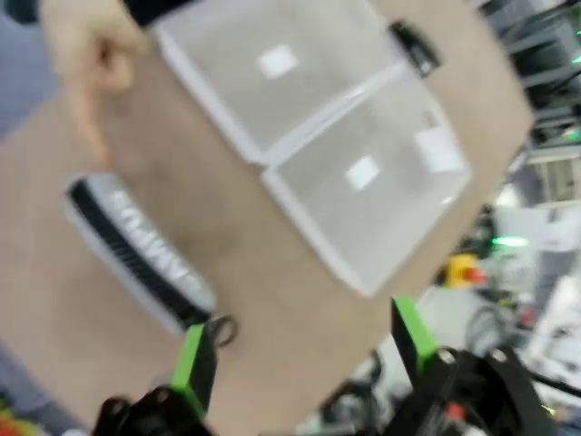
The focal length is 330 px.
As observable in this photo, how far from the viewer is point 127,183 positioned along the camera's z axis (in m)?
0.368

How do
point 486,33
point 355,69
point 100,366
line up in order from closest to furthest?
point 100,366 → point 355,69 → point 486,33

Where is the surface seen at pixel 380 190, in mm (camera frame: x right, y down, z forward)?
(140, -51, 506)

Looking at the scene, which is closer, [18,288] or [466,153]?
[18,288]

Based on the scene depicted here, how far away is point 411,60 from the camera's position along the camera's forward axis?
21.11 inches

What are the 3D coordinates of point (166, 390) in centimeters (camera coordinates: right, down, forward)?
(-4.2, 5.6, 9.6)

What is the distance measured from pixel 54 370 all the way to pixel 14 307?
0.100m

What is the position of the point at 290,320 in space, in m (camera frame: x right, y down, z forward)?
(-0.003, 0.138, 0.454)

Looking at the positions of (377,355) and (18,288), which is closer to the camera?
(18,288)

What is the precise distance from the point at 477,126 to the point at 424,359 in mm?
673

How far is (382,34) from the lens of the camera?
42.7cm

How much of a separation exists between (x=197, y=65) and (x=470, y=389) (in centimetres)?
44.1

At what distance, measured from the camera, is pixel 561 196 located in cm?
203.9

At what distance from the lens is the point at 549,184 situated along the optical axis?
2.109 metres

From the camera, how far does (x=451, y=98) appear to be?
0.580 m

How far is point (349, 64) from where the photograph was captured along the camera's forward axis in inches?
19.04

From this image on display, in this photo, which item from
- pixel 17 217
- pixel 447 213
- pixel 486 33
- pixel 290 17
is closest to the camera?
pixel 17 217

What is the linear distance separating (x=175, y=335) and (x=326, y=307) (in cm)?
21.9

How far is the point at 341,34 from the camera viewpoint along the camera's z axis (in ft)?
1.561

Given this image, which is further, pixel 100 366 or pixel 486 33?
pixel 486 33

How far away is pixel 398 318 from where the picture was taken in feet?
0.412

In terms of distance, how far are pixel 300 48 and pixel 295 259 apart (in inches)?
12.32

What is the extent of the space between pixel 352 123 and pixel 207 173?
233 mm
